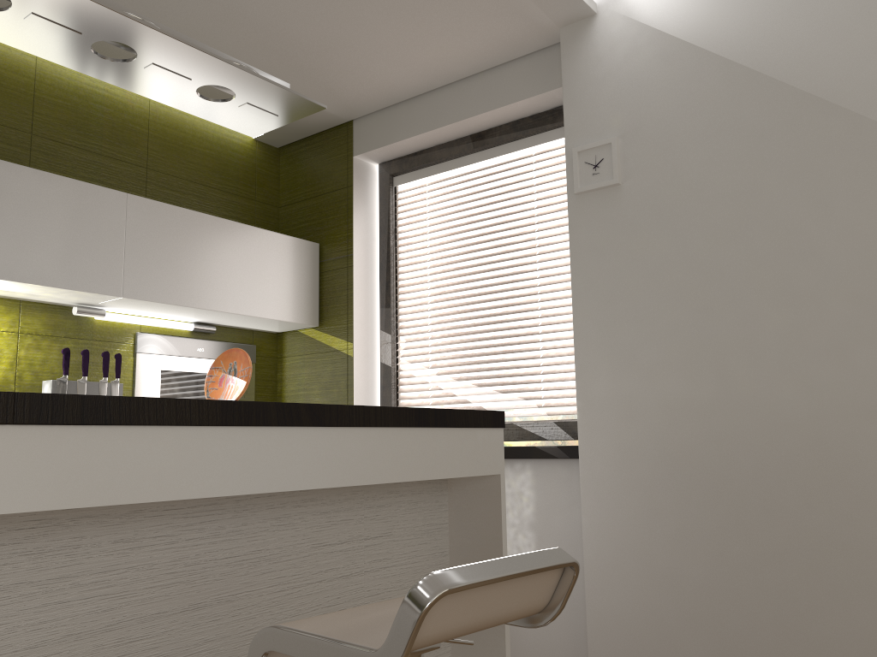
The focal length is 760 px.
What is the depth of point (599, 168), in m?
2.837
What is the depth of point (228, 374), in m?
2.155
